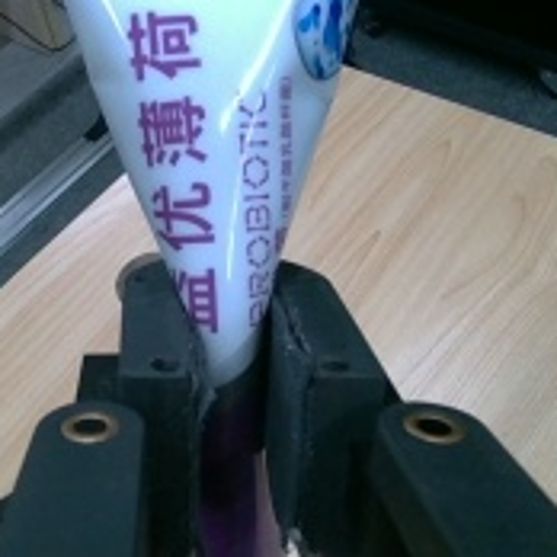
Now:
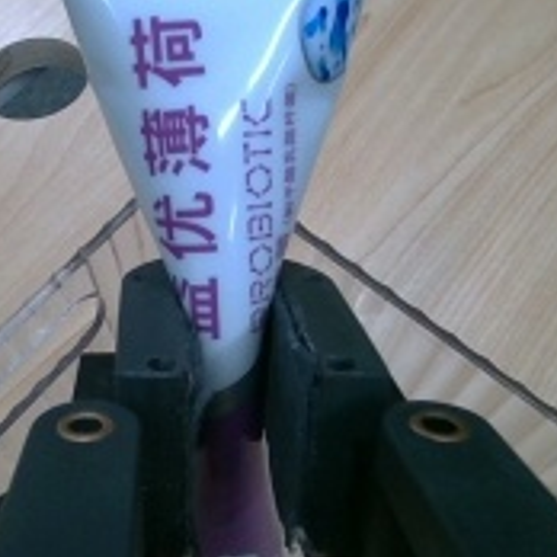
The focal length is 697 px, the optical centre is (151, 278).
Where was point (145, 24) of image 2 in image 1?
moved
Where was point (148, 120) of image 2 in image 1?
moved
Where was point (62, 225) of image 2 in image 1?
hidden
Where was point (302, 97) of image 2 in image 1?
moved
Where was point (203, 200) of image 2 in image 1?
moved
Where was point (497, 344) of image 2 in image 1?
hidden
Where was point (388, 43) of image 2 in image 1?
[392, 253]
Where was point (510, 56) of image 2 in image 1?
[476, 261]
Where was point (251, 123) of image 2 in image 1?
moved
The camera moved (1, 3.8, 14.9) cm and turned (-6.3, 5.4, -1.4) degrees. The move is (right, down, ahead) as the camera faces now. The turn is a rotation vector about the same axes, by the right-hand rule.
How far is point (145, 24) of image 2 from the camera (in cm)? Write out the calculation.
Same point in image 1: it moved, so can't triangulate
Depth by eye ≈ 7.4 cm
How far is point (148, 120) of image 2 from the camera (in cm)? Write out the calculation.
Same point in image 1: it moved, so can't triangulate
Depth by eye ≈ 7.8 cm
